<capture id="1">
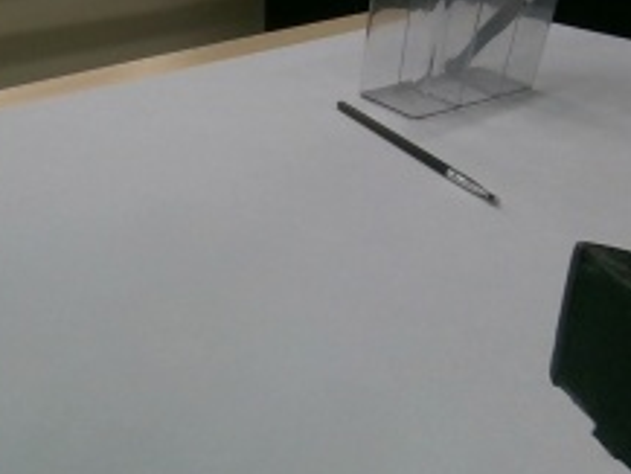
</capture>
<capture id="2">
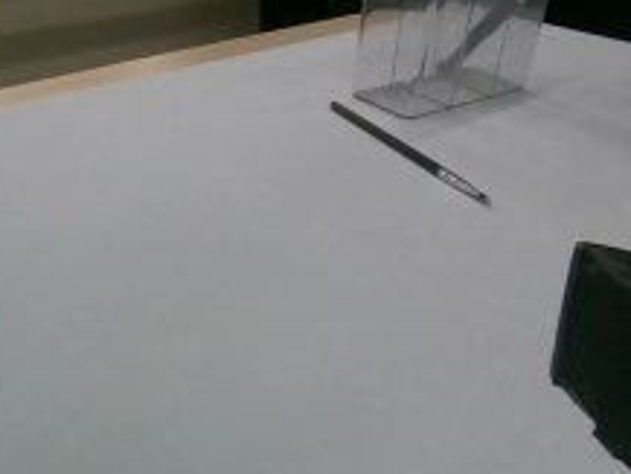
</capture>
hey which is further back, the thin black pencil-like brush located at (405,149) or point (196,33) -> point (196,33)
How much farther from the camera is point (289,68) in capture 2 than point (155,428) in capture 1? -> 307 mm
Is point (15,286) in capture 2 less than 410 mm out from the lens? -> yep
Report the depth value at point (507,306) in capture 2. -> approx. 283 mm
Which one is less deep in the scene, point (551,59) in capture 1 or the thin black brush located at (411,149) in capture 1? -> the thin black brush located at (411,149) in capture 1
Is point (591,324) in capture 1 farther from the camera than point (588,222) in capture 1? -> nope
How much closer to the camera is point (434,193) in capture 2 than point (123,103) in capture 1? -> 66 mm
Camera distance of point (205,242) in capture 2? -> approx. 299 mm
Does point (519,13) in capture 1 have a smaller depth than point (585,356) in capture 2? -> nope
